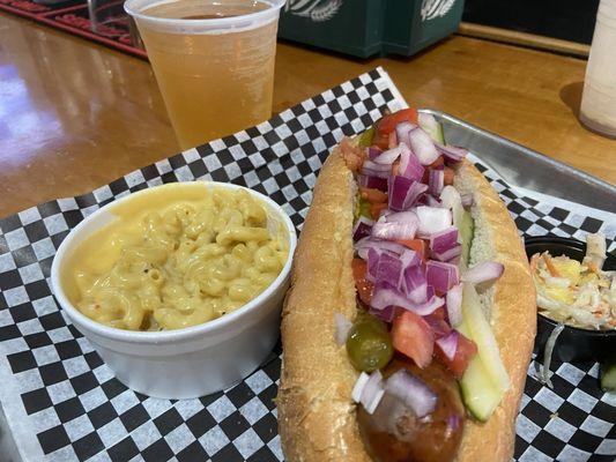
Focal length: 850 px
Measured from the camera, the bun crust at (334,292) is 13.6 inches away.
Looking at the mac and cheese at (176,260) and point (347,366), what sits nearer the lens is point (347,366).
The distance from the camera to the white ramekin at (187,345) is 13.4 inches.
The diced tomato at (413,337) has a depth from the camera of 12.0 inches.
